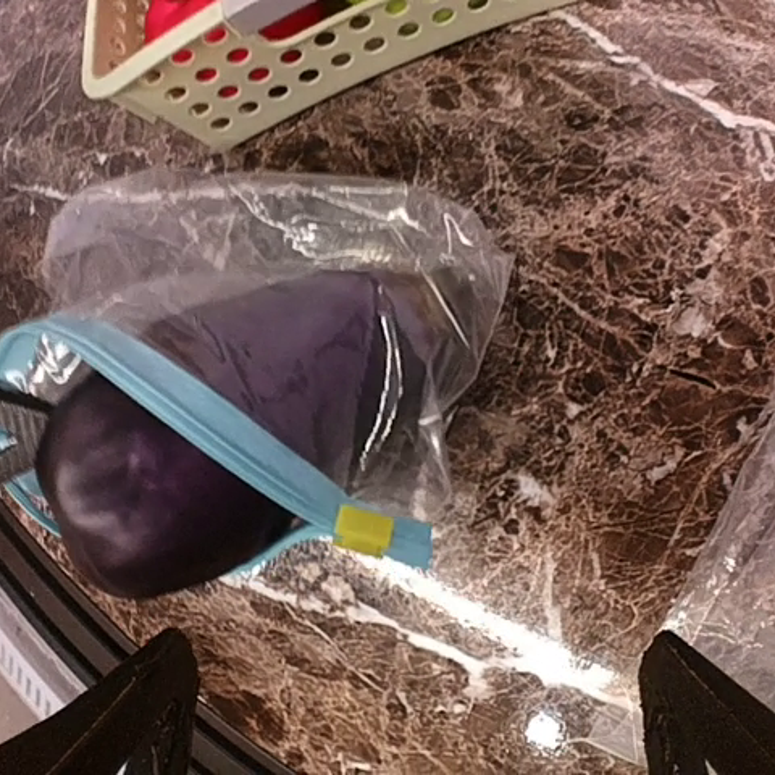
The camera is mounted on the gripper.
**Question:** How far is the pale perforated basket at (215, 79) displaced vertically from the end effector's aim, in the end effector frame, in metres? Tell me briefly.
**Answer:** 0.116 m up relative to the gripper axis.

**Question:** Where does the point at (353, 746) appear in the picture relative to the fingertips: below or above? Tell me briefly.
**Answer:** In the picture, the point at (353, 746) is below the fingertips.

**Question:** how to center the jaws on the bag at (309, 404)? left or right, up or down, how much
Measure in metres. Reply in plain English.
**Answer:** 0.031 m to the left and 0.018 m up, then it's aligned.

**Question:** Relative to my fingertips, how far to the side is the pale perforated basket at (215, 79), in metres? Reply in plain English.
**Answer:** 0.078 m to the left to line up with the pale perforated basket at (215, 79).

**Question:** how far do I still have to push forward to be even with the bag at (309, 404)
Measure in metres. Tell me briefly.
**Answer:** 0.072 m from the fingertips.

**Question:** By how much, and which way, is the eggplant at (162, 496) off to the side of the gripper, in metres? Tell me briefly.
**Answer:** Approximately 0.067 m to the left.

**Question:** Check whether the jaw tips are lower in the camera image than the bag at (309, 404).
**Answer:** Yes.

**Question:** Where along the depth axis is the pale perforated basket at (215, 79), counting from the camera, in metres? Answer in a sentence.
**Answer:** It's about 0.178 m away.

